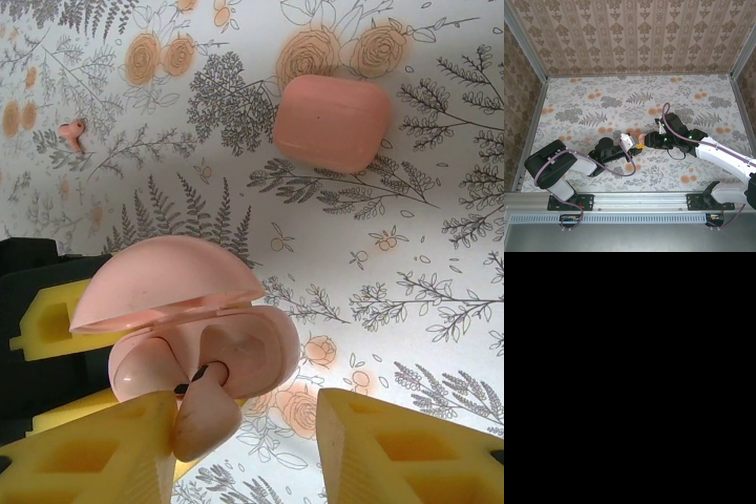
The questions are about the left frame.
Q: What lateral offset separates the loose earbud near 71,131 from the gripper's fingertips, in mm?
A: left by 148 mm
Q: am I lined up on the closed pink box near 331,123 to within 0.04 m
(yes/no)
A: no
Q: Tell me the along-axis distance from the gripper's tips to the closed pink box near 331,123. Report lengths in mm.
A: 140 mm
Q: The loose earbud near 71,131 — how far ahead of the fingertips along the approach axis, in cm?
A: 30.0 cm
